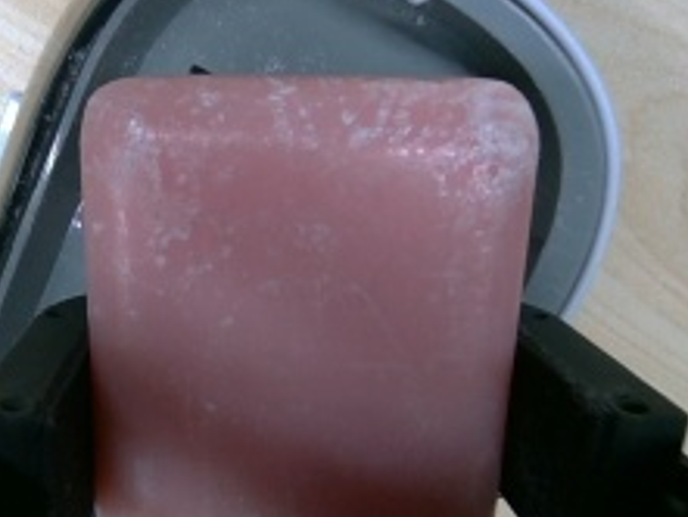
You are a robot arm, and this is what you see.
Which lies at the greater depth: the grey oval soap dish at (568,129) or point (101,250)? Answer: The grey oval soap dish at (568,129)
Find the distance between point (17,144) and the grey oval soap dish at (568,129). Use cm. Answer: 10.9cm
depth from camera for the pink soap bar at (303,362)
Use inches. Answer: 3.0in
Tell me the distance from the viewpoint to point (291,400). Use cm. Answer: 7.8cm
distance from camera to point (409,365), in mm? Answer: 79mm
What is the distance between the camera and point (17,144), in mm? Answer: 135mm
